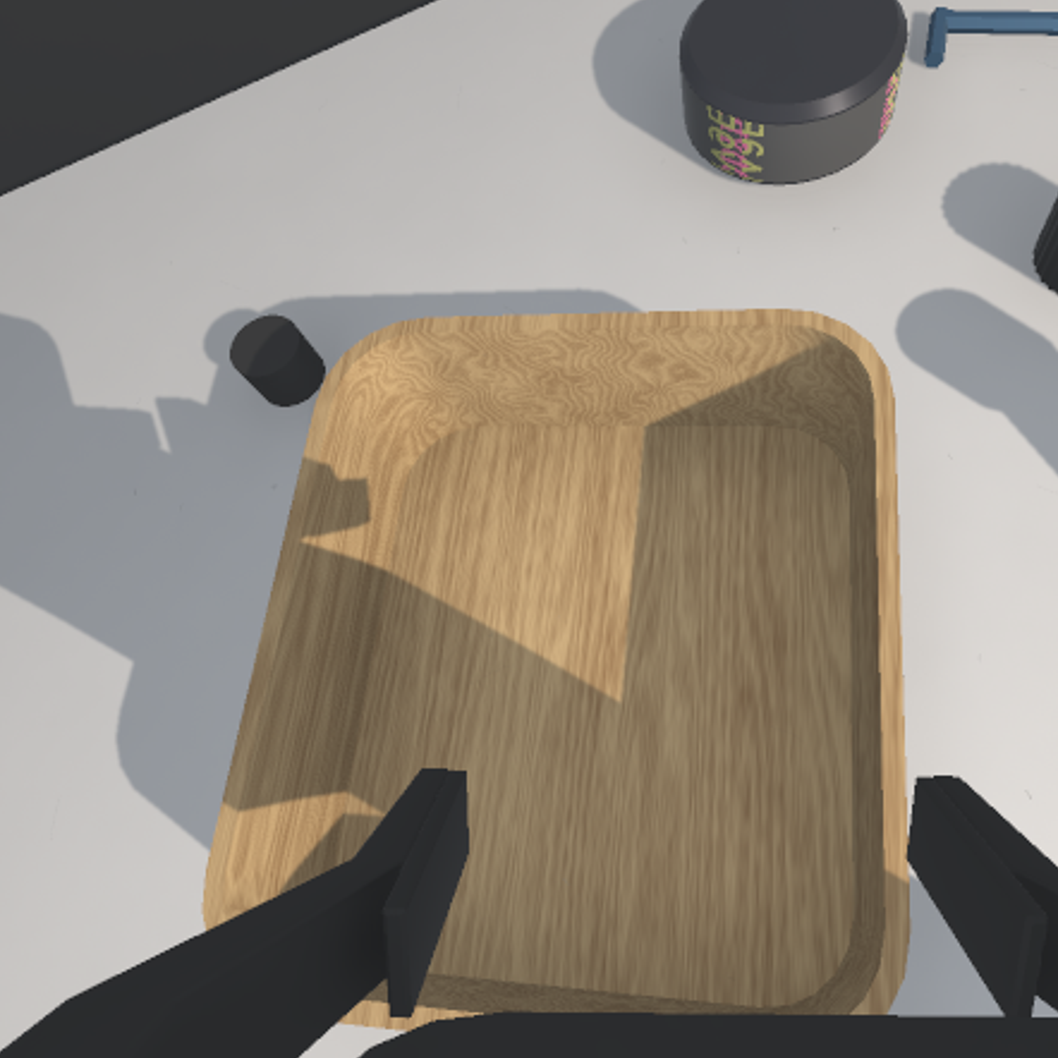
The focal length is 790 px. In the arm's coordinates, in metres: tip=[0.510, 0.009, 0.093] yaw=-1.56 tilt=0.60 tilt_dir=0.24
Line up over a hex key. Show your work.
Hex key: pixel (1006, 25)
Where the gripper would land if lowered vertically: (718, 851)
Offset right in the picture ≈ 0.124 m
Offset up in the picture ≈ 0.324 m
Picture right, in the arm's axes = (cos(yaw), sin(yaw)) = (cos(-1.56), sin(-1.56)) = (0.011, -1.000)
Picture up, in the arm's axes = (-sin(yaw), cos(yaw)) = (1.000, 0.011)
Move = offset right × picture right + offset up × picture up = 0.124 × (0.011, -1.000) + 0.324 × (1.000, 0.011) = (0.325, -0.120) m
Goal = tip + move = (0.510, 0.009) + (0.325, -0.120) = (0.835, -0.111) m
Length of the move = √(0.325² + (-0.120)²) = 0.346 m
Lined up before the move (within 0.02 m)? 0.346 ≥ 0.02, so no
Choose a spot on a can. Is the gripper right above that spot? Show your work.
Can: pixel (791, 73)
Where the gripper would land if lowered vertically: (718, 851)
Offset right in the picture ≈ 0.033 m
Offset up in the picture ≈ 0.272 m
Picture right, in the arm's axes = (cos(yaw), sin(yaw)) = (cos(-1.56), sin(-1.56)) = (0.011, -1.000)
Picture up, in the arm's axes = (-sin(yaw), cos(yaw)) = (1.000, 0.011)
Move = offset right × picture right + offset up × picture up = 0.033 × (0.011, -1.000) + 0.272 × (1.000, 0.011) = (0.272, -0.030) m
Goal = tip + move = (0.510, 0.009) + (0.272, -0.030) = (0.782, -0.021) m
Length of the move = √(0.272² + (-0.030)²) = 0.274 m
Lined up (within 0.02 m)? 0.274 ≥ 0.02, so no
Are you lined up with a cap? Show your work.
Cap: pixel (278, 360)
Where the gripper would land if lowered vertically: (718, 851)
Offset right in the picture ≈ -0.160 m
Offset up in the picture ≈ 0.175 m
Picture right, in the arm's axes = (cos(yaw), sin(yaw)) = (cos(-1.56), sin(-1.56)) = (0.011, -1.000)
Picture up, in the arm's axes = (-sin(yaw), cos(yaw)) = (1.000, 0.011)
Move = offset right × picture right + offset up × picture up = -0.160 × (0.011, -1.000) + 0.175 × (1.000, 0.011) = (0.173, 0.162) m
Goal = tip + move = (0.510, 0.009) + (0.173, 0.162) = (0.683, 0.171) m
Length of the move = √(0.173² + 0.162²) = 0.237 m
Lined up (within 0.02 m)? 0.237 ≥ 0.02, so no
